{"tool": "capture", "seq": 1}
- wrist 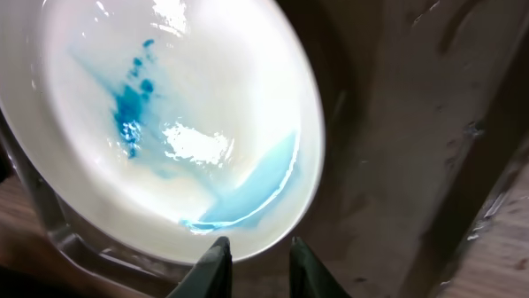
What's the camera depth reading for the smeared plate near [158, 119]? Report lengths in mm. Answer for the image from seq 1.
159
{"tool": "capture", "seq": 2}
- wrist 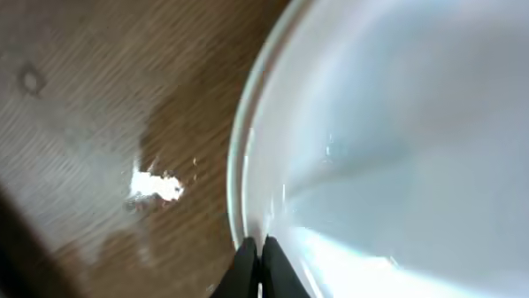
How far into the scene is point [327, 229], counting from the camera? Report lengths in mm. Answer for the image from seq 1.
171
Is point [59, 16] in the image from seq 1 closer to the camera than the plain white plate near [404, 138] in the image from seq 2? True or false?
False
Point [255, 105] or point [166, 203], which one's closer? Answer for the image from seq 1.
point [255, 105]
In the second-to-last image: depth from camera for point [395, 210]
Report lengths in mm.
150
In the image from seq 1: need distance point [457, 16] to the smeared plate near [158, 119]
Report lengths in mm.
145
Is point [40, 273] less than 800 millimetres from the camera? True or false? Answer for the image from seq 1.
True
